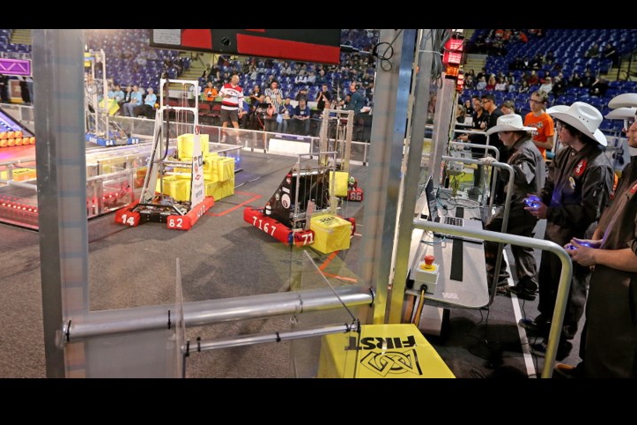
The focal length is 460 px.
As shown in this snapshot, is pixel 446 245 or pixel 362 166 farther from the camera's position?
pixel 362 166

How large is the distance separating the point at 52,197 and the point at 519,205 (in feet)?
14.3

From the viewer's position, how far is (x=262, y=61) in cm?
1975

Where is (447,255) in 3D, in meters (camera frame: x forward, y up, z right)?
(3.95, -0.36, 1.09)

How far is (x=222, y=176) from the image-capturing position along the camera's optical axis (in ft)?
27.1

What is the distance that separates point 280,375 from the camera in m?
3.36

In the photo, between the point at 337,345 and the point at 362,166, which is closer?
the point at 337,345

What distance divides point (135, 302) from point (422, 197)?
3101mm

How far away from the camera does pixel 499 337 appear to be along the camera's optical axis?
4.14 meters

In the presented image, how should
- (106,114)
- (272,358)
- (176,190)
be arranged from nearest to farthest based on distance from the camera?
(272,358)
(176,190)
(106,114)

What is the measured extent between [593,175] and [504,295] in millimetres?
1867

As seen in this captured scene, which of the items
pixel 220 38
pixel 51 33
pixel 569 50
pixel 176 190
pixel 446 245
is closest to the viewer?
pixel 51 33

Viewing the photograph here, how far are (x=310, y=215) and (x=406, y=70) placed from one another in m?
4.01

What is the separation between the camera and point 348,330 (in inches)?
77.6

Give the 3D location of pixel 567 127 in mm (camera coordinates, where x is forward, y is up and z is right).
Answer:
(3769, 690, 2019)

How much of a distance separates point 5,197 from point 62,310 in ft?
18.9

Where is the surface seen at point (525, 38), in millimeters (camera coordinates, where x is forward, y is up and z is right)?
(19366, 7286, 8659)

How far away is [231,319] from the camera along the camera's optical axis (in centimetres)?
208

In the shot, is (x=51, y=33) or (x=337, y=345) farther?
(x=337, y=345)

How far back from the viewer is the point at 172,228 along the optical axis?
21.3ft

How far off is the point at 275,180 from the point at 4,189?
5044 mm

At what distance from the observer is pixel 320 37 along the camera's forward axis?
7.55 feet

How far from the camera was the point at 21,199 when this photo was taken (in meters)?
6.51
